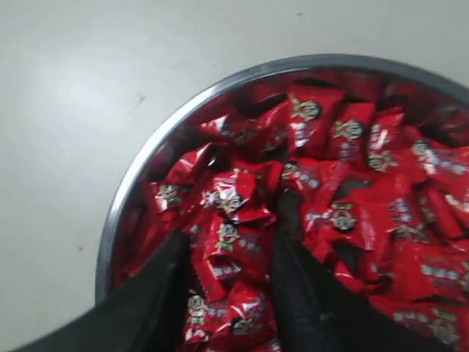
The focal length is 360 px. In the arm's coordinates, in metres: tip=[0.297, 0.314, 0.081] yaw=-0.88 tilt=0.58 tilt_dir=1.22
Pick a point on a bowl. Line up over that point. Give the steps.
Bowl: pixel (435, 100)
Where the gripper would land: (281, 237)
Gap right in the picture ≈ 0.079 m
Gap up in the picture ≈ 0.069 m
Picture right, in the arm's axes = (cos(yaw), sin(yaw)) = (cos(-0.88), sin(-0.88)) = (0.637, -0.771)
Picture up, in the arm's axes = (-sin(yaw), cos(yaw)) = (0.771, 0.637)
Move = gap right × picture right + gap up × picture up = 0.079 × (0.637, -0.771) + 0.069 × (0.771, 0.637) = (0.104, -0.017) m
Goal = tip + move = (0.297, 0.314) + (0.104, -0.017) = (0.401, 0.297) m
Length of the move = √(0.104² + (-0.017)²) = 0.105 m
Lined up before moving (within 0.02 m)? 0.105 ≥ 0.02, so no
